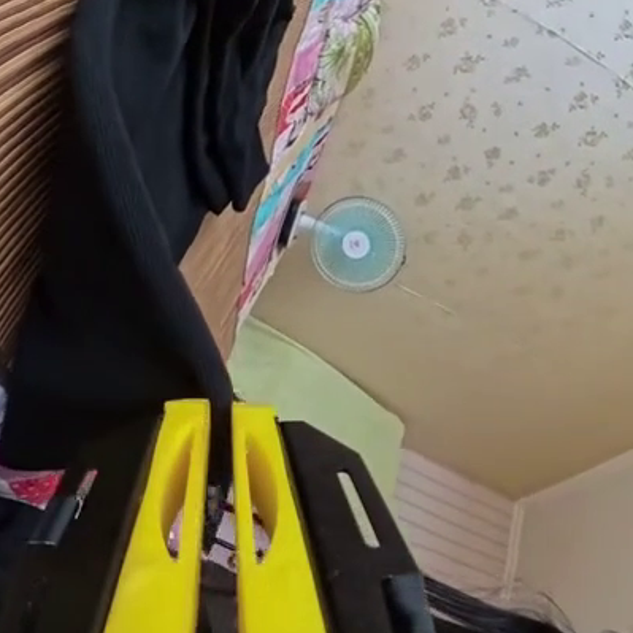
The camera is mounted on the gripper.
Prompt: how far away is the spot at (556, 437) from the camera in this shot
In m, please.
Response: Its depth is about 2.755 m.

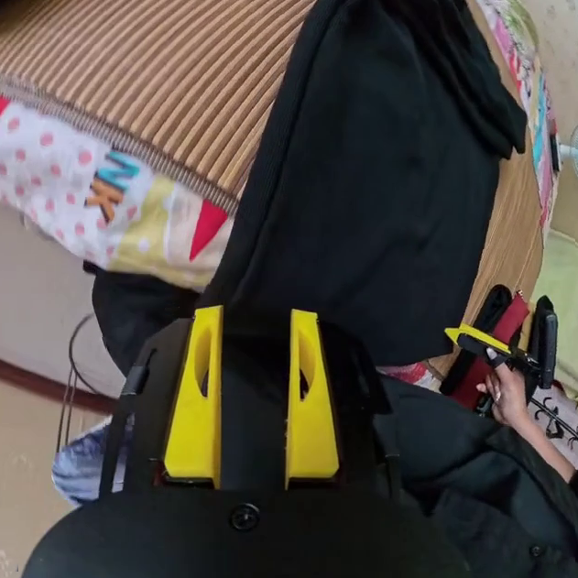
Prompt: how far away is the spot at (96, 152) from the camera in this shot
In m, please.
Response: Its depth is about 0.130 m.

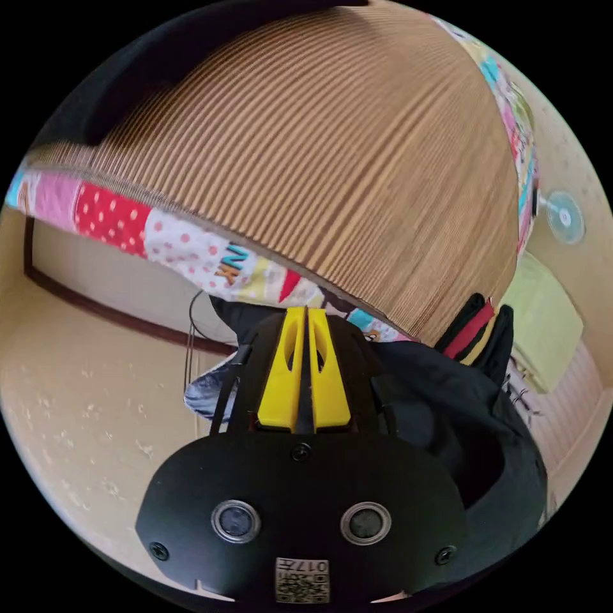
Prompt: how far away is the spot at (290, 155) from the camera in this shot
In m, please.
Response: Its depth is about 0.143 m.

